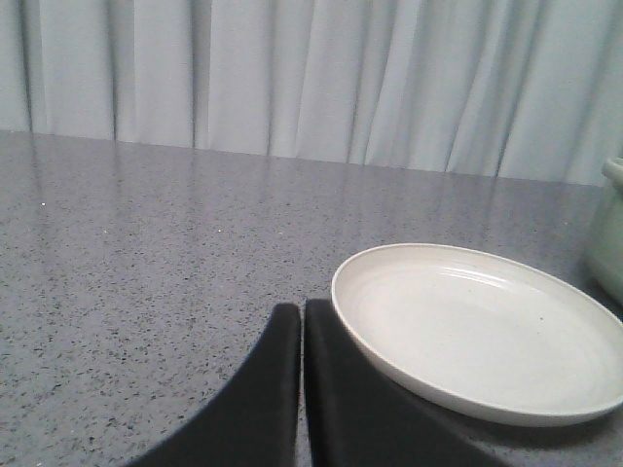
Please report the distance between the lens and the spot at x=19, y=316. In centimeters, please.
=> About 32.4 centimeters.
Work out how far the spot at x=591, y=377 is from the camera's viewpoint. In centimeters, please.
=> The depth is 29.7 centimeters.
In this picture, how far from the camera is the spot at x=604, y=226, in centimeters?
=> I'd estimate 39.3 centimeters.
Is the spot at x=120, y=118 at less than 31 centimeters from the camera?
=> no
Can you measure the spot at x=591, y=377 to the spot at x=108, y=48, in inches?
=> 28.4 inches
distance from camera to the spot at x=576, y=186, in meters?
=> Somewhere near 0.771 meters.
